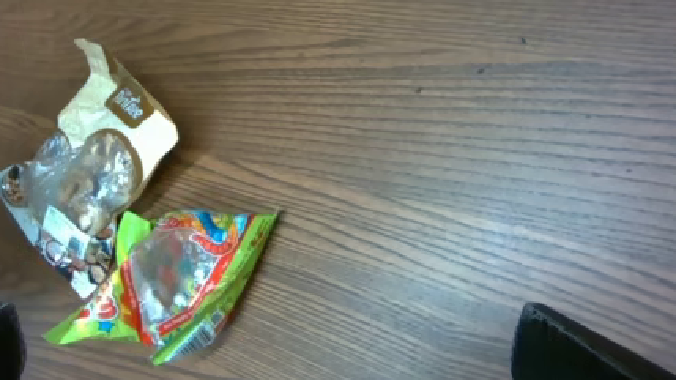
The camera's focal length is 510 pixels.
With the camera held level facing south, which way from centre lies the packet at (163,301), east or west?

east

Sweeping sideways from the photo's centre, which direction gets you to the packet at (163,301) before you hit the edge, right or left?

left

